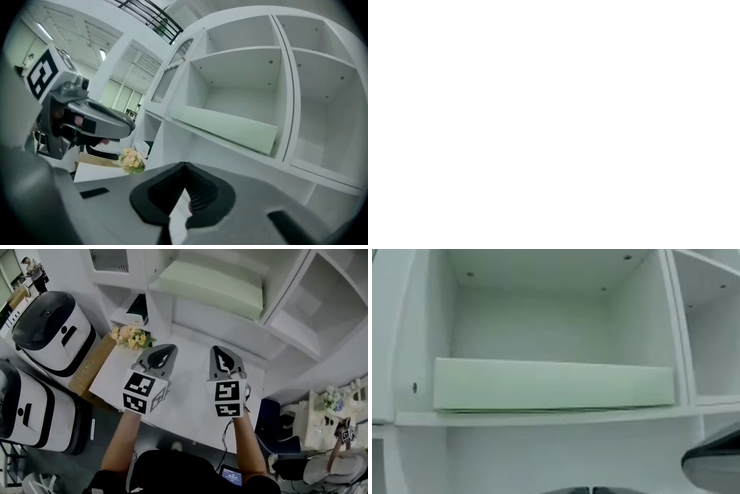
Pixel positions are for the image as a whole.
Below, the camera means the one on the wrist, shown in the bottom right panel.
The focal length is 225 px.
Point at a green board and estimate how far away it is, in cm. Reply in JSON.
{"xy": [555, 384], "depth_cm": 26.2}
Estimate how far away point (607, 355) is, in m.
0.58
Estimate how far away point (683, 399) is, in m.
0.34
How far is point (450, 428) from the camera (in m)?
0.43
